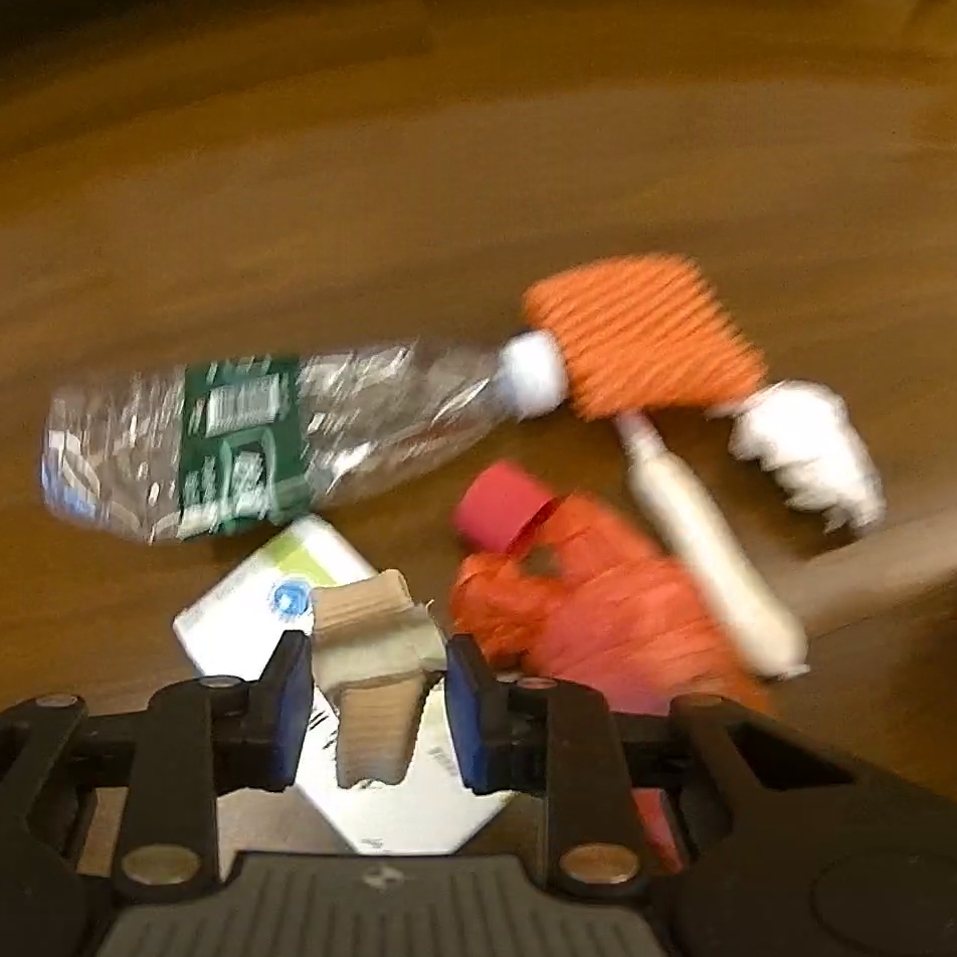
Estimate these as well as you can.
After rotating the image 360 degrees, is the red cap located at (497, 505) on the right or left of the white tube?
A. right B. left
-> B. left
A guess about which side of the red cap located at (497, 505) the white tube is on turned out incorrect. Which side was guessed, left or right?
A. left B. right
-> A. left
After a horizontal flip (left swapped with right), which half of the image would the crumpled white tissue be in, left or right?
A. right B. left
-> B. left
Is it true that the crumpled white tissue is anywhere but the right half of the image?
A. yes B. no
-> B. no
